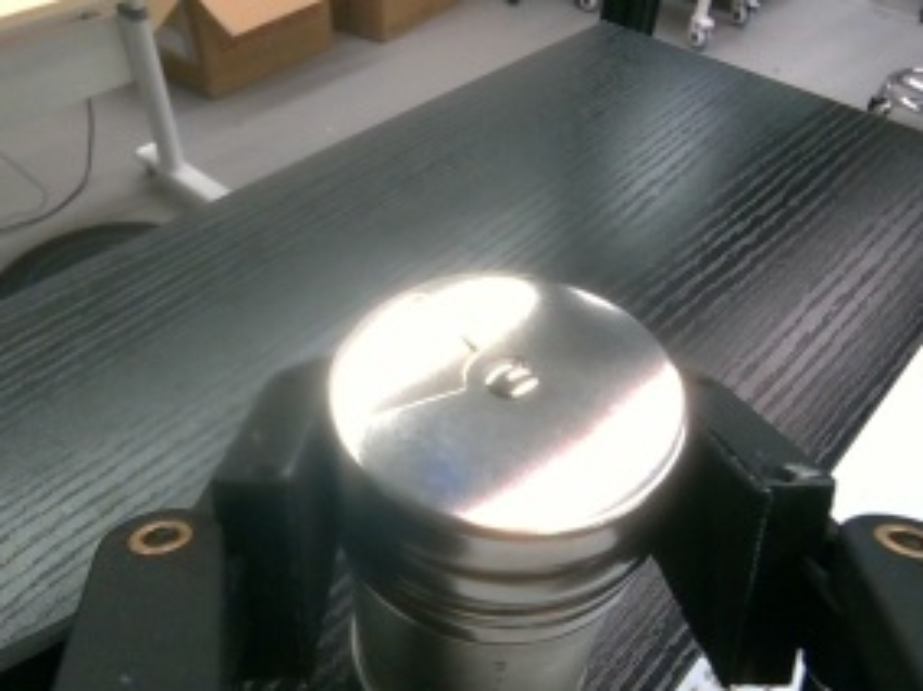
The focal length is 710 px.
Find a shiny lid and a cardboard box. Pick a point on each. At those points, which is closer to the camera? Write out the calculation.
Shiny lid: pixel (510, 405), depth ≈ 6.6 cm
Cardboard box: pixel (233, 40), depth ≈ 204.1 cm
Comparison: 6.6 < 204.1
Closer to the camera: shiny lid
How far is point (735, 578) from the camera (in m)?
0.075
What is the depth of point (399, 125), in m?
0.275
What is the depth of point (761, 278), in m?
0.217
